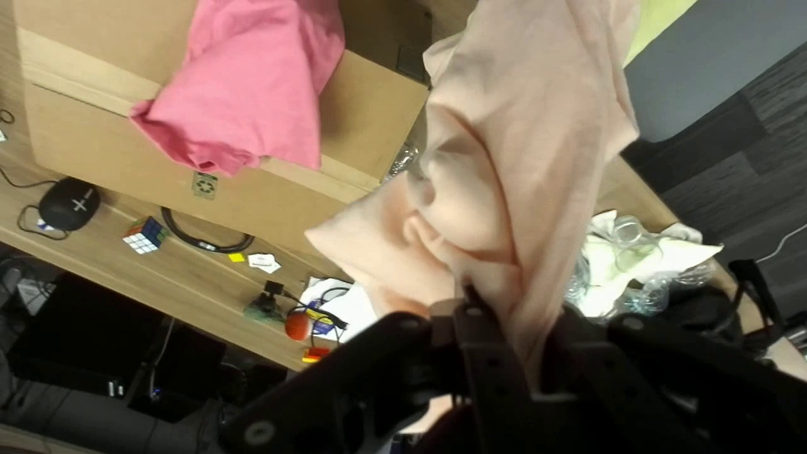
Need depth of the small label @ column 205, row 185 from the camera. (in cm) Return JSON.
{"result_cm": 67.7}
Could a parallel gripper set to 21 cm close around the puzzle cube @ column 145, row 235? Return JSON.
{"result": true}
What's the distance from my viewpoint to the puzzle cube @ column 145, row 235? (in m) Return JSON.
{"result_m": 1.074}
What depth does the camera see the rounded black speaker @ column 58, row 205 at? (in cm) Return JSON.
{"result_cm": 97.2}
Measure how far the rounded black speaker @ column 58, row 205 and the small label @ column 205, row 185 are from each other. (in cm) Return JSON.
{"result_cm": 52.6}
